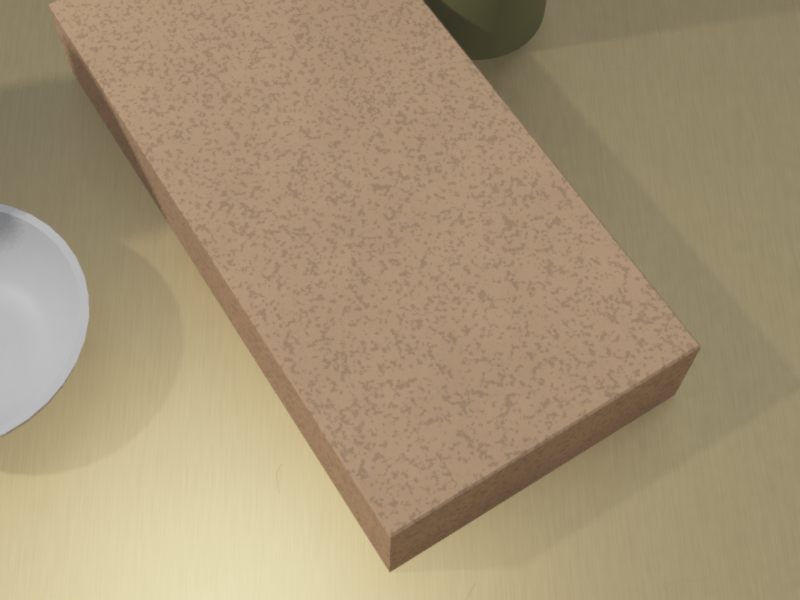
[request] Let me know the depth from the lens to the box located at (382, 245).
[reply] 44.0 centimeters
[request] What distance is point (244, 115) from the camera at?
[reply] 46.3 centimeters
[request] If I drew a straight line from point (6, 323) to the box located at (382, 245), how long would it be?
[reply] 14.4 centimeters
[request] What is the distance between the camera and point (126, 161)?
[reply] 50.6 centimeters
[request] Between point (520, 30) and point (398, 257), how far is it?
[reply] 13.5 centimeters
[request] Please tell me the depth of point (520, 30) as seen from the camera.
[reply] 52.1 centimeters
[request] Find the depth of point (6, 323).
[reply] 47.0 centimeters
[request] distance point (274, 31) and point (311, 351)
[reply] 13.2 centimeters
